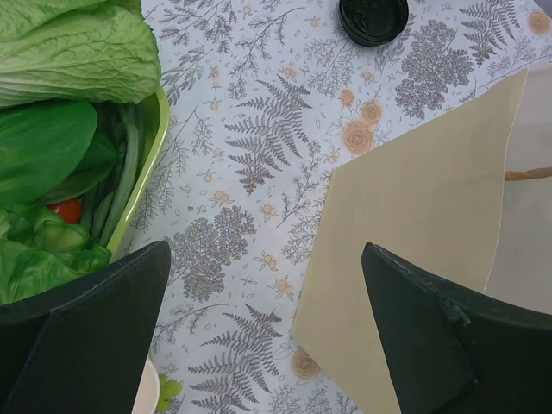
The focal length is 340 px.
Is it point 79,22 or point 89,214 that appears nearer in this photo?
point 79,22

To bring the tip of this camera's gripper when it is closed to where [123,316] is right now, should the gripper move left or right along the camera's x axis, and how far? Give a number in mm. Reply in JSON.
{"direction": "left", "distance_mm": 44}

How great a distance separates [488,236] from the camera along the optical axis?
16.4 centimetres

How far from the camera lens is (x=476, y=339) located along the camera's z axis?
69 mm

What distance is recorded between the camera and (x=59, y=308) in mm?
76

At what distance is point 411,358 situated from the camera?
100mm

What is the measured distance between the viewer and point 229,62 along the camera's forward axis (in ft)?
1.368

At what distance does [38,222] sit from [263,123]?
10.26 inches

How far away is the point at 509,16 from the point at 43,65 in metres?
0.620

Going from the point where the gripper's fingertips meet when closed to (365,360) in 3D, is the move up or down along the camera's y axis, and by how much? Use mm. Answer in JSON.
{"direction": "down", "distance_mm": 85}

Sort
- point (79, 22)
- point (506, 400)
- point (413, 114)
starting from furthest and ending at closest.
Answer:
point (413, 114)
point (79, 22)
point (506, 400)

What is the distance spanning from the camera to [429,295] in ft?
0.292

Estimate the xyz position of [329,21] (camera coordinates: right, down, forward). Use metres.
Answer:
(0.080, -0.251, 0.447)

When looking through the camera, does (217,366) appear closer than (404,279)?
No

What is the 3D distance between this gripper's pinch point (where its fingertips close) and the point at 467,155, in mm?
134

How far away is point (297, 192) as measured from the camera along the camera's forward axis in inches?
16.63

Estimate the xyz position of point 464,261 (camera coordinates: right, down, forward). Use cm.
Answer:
(10.2, 2.7, 17.5)

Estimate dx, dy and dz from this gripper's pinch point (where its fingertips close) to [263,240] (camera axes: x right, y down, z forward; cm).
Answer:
(-0.6, 1.8, 26.1)

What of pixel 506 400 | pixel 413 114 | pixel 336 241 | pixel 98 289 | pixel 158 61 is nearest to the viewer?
pixel 506 400

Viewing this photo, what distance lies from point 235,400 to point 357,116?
38.3 centimetres

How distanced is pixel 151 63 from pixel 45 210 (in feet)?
0.499

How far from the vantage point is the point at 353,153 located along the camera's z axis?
0.441 meters

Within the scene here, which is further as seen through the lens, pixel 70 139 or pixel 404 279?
pixel 70 139

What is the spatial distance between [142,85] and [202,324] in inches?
10.28

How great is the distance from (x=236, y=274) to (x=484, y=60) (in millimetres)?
472

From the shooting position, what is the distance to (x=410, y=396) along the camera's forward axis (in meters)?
0.100

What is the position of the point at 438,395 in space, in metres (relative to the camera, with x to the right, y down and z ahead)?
(0.043, 0.047, 0.084)
